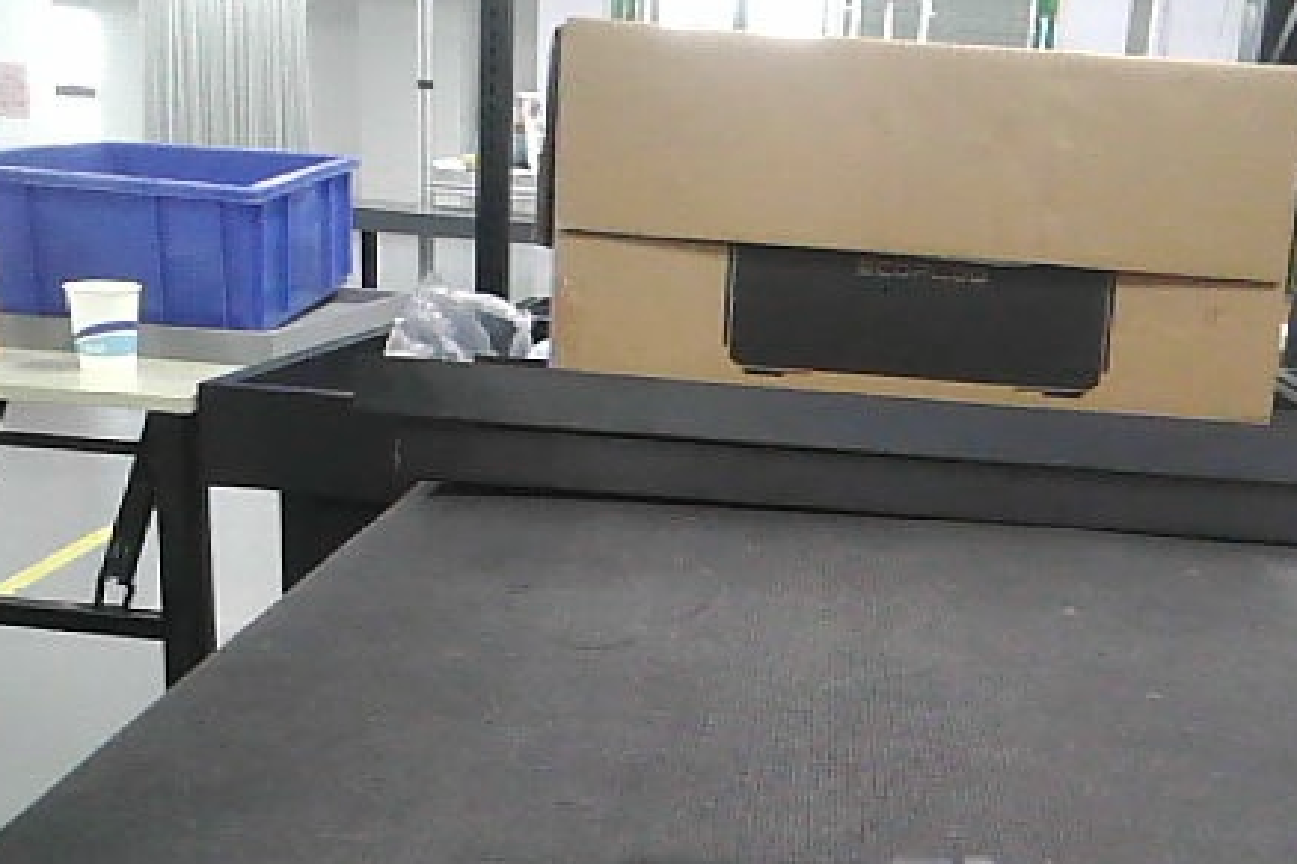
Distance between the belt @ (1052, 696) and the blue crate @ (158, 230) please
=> 101.4 cm
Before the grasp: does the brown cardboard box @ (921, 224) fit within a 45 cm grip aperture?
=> yes
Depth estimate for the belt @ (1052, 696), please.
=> 64.7 cm
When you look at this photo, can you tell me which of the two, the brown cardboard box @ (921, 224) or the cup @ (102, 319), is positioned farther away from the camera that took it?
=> the cup
